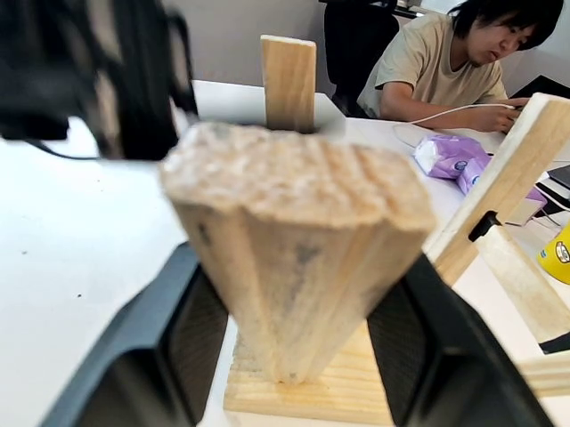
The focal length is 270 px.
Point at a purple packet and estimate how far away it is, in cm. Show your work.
Pixel: (442, 156)
Opposite edges: (424, 170), (468, 137)
Size in pixels = √((468 − 424)² + (170 − 137)²) = 55 px
Physical size ≈ 11.3 cm
Depth = focal length × physical size / size in pixels = 270 × 11.3 / 55 = 55.5 cm
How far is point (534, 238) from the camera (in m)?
0.47
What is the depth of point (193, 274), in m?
0.06
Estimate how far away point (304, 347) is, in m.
0.09
